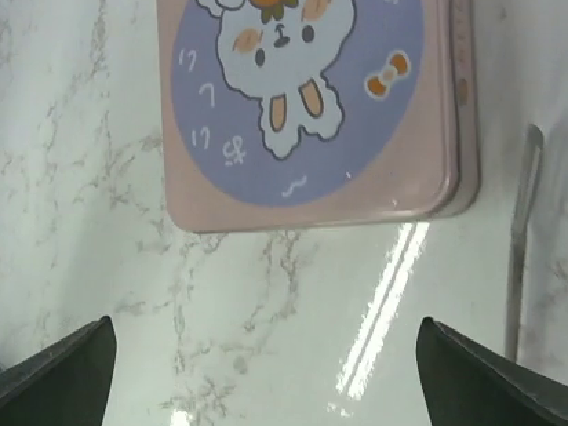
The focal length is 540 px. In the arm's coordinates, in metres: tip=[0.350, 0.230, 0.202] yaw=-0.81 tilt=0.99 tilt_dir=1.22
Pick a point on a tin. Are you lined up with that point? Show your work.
Tin: pixel (315, 65)
Spot straight below the gripper: (451, 289)
Gap right in the picture ≈ -0.053 m
Gap up in the picture ≈ 0.120 m
Picture right, in the arm's axes = (cos(yaw), sin(yaw)) = (cos(-0.81), sin(-0.81)) = (0.689, -0.724)
Picture up, in the arm's axes = (-sin(yaw), cos(yaw)) = (0.724, 0.689)
Move = gap right × picture right + gap up × picture up = -0.053 × (0.689, -0.724) + 0.120 × (0.724, 0.689) = (0.050, 0.121) m
Goal = tip + move = (0.350, 0.230) + (0.050, 0.121) = (0.400, 0.351) m
Distance to move = √(0.050² + 0.121²) = 0.131 m
Lined up (within 0.02 m)? 0.131 ≥ 0.02, so no
